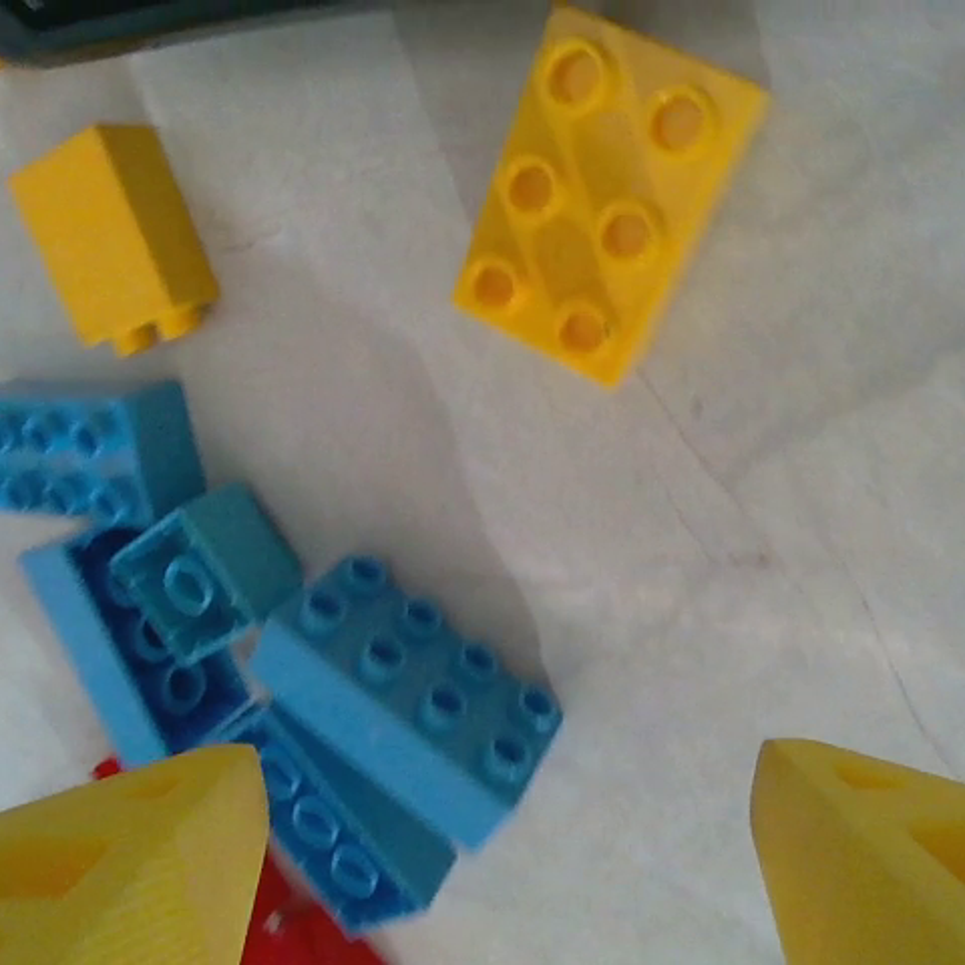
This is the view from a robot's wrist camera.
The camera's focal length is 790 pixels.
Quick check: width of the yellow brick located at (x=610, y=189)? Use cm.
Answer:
roughly 3.2 centimetres
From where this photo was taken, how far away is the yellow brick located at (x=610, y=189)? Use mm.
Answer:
Roughly 116 millimetres.
